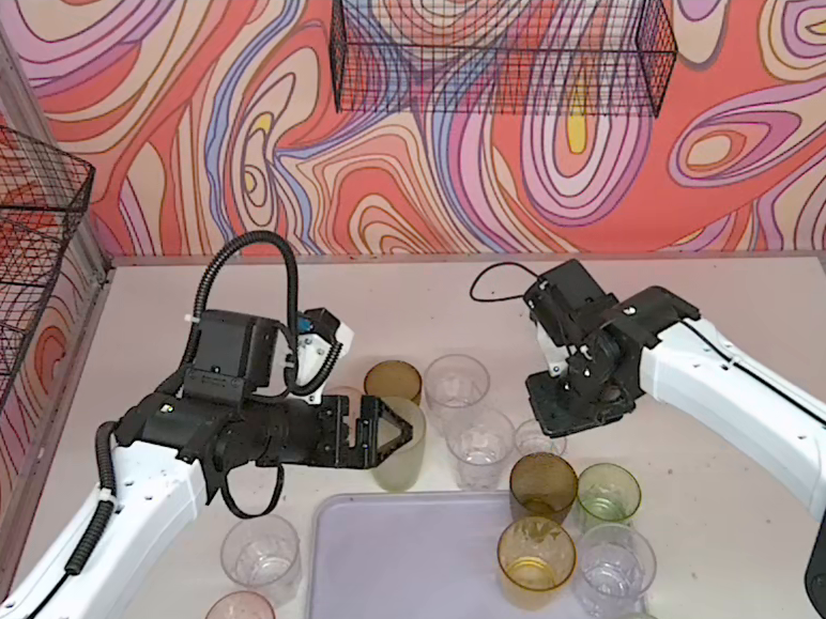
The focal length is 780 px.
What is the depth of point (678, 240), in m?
1.255
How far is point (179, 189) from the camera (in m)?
1.171
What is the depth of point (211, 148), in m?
1.116
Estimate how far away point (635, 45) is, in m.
0.943
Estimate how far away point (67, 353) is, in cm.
117.8
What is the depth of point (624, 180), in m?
1.170
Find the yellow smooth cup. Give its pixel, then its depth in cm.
(535, 556), 91.6 cm
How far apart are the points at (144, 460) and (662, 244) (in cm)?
93.9
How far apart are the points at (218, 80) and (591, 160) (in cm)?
52.9
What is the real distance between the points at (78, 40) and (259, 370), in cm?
59.7
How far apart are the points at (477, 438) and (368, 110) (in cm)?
47.1
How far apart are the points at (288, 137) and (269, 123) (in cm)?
3.2
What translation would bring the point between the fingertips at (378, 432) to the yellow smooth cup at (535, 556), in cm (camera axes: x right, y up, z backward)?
17.5, -15.9, -11.3
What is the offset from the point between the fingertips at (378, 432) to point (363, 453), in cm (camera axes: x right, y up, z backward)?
-0.5, -0.6, 10.3
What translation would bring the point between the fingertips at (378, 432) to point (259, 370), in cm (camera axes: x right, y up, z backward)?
-8.8, 7.0, 14.7
